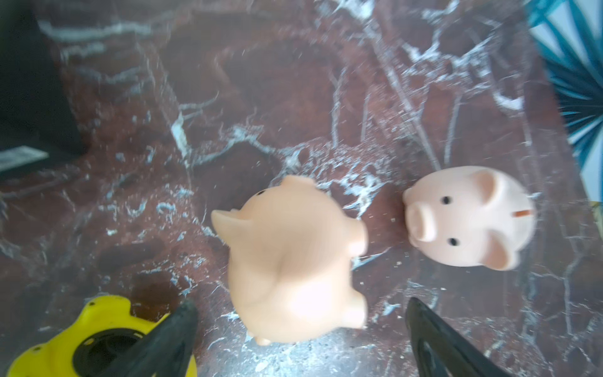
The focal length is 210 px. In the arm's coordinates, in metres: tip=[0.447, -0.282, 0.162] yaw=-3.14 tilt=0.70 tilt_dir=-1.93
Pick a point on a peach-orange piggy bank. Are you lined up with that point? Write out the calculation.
Peach-orange piggy bank: at (292, 237)
Where the gripper would land if lowered vertically: (283, 286)
Error right in the picture ≈ 0.005 m
Error up in the picture ≈ 0.027 m
Picture right, in the arm's axes = (cos(yaw), sin(yaw)) = (cos(-3.14), sin(-3.14)) = (-1.000, -0.002)
Picture up, in the arm's axes = (-sin(yaw), cos(yaw)) = (0.002, -1.000)
Move = error right × picture right + error up × picture up = 0.005 × (-1.000, -0.002) + 0.027 × (0.002, -1.000) = (-0.005, -0.027) m
New position = tip + move = (0.447, -0.282) + (-0.005, -0.027) = (0.442, -0.309) m
Distance to move = √((-0.005)² + (-0.027)²) = 0.027 m
Lined up (within 0.02 m)? 0.027 ≥ 0.02, so no
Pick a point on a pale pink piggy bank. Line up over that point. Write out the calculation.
Pale pink piggy bank: at (469, 207)
Where the gripper would land if lowered vertically: (283, 286)
Error right in the picture ≈ 0.173 m
Error up in the picture ≈ 0.051 m
Picture right, in the arm's axes = (cos(yaw), sin(yaw)) = (cos(-3.14), sin(-3.14)) = (-1.000, -0.002)
Picture up, in the arm's axes = (-sin(yaw), cos(yaw)) = (0.002, -1.000)
Move = error right × picture right + error up × picture up = 0.173 × (-1.000, -0.002) + 0.051 × (0.002, -1.000) = (-0.173, -0.051) m
New position = tip + move = (0.447, -0.282) + (-0.173, -0.051) = (0.274, -0.333) m
Distance to move = √((-0.173)² + (-0.051)²) = 0.180 m
Already lined up (within 0.02 m)? 0.180 ≥ 0.02, so no
